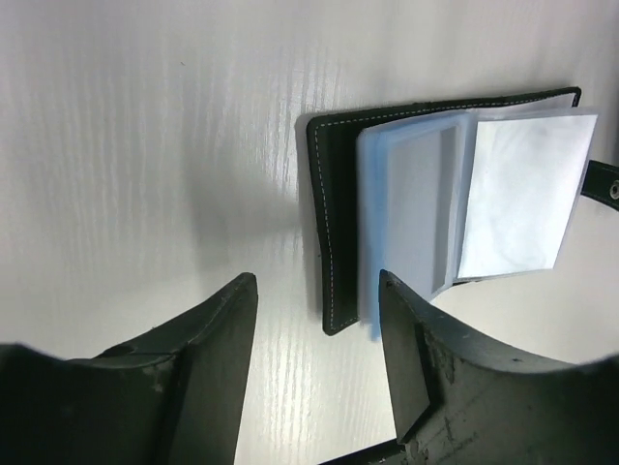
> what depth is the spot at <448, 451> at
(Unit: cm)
About 7 cm from the camera.
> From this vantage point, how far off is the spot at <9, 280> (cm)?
The spot at <9, 280> sits about 13 cm away.
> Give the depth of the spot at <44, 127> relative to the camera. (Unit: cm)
12 cm, roughly.
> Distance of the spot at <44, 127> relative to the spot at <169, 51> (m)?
It's about 0.05 m.
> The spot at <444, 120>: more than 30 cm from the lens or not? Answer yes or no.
No
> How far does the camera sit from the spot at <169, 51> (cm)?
Somewhere near 12 cm.
